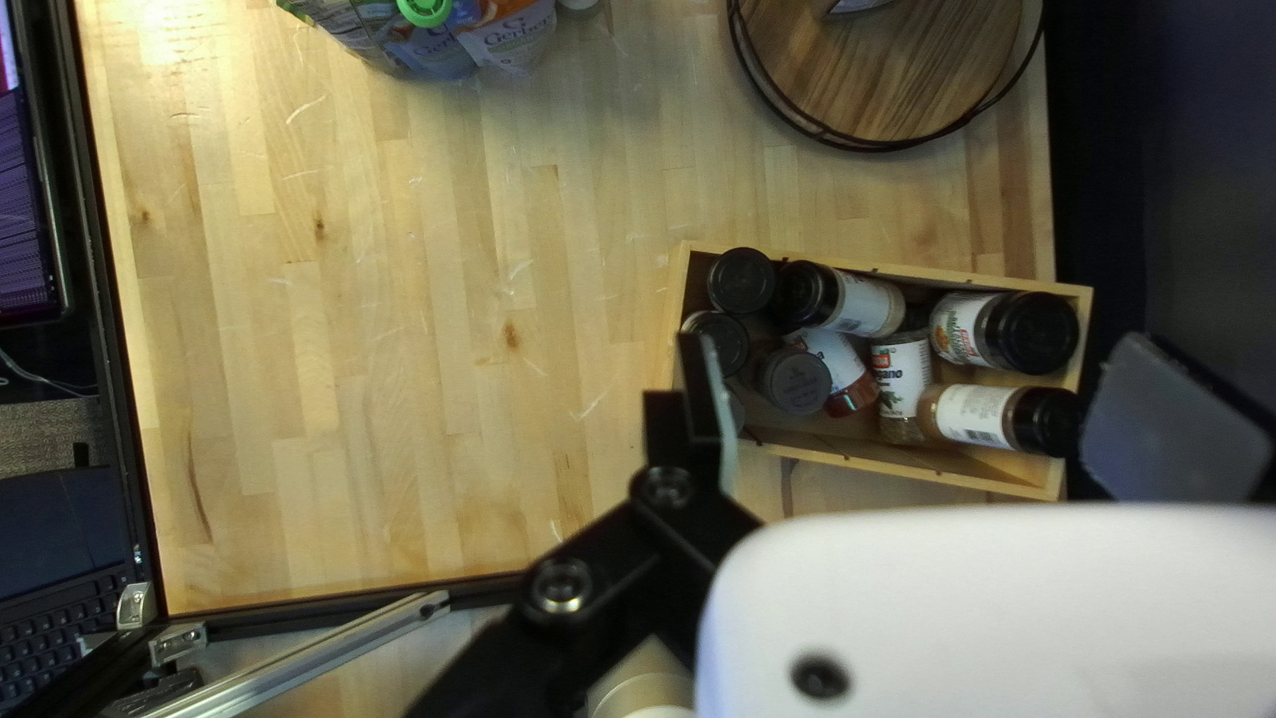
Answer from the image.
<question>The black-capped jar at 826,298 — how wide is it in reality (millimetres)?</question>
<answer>Around 42 millimetres.</answer>
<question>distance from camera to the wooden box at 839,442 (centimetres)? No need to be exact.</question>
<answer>Around 55 centimetres.</answer>
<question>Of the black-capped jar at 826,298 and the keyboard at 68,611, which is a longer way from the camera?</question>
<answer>The keyboard.</answer>
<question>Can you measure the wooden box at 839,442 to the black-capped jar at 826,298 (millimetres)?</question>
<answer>Around 143 millimetres.</answer>
